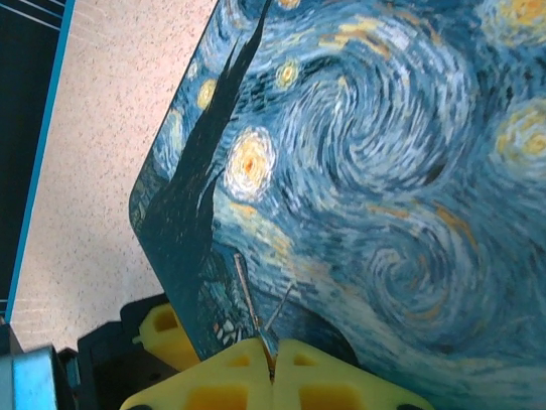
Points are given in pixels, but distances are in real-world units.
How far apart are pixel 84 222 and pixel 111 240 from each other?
0.072 meters

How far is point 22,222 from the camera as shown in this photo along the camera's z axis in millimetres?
608

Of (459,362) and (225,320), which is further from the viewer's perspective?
(225,320)

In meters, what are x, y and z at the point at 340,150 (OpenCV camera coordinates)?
(0.017, -0.013, 0.098)

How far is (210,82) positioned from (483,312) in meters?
0.112

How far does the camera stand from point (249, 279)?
11.5cm

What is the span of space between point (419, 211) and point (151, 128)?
290 mm

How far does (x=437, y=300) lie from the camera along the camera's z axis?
0.077 metres

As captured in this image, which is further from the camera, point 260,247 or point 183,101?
point 183,101

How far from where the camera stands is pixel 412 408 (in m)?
0.062

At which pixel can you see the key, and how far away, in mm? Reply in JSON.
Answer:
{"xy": [248, 296], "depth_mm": 115}

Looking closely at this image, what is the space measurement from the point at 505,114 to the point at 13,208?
0.687 meters

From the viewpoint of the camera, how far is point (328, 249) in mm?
97

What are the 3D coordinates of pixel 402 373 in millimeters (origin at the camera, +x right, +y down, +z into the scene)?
(27, 35, 80)

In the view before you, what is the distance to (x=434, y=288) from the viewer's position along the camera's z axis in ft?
0.257

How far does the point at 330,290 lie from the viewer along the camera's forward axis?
9.5 centimetres

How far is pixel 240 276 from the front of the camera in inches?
4.66
